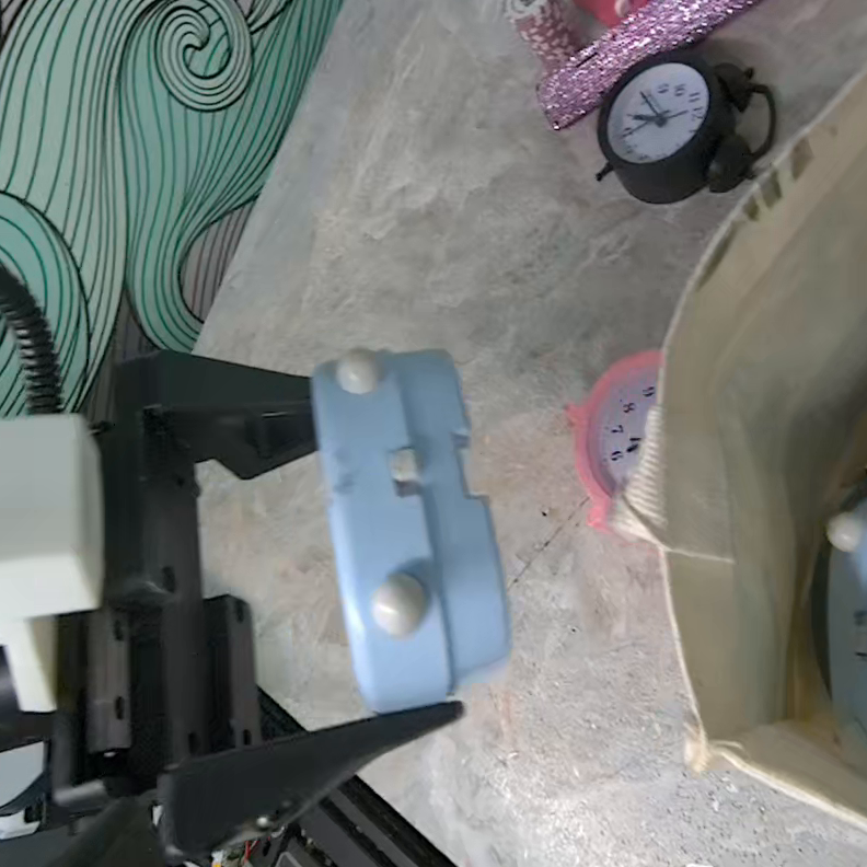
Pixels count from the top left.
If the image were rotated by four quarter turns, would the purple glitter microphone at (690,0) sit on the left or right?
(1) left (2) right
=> (2) right
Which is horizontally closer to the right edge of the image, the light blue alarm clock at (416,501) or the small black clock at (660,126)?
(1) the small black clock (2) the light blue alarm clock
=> (1) the small black clock
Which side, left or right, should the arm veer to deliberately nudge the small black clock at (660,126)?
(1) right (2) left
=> (1) right
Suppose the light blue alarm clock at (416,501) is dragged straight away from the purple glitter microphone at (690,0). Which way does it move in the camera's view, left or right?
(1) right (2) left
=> (2) left
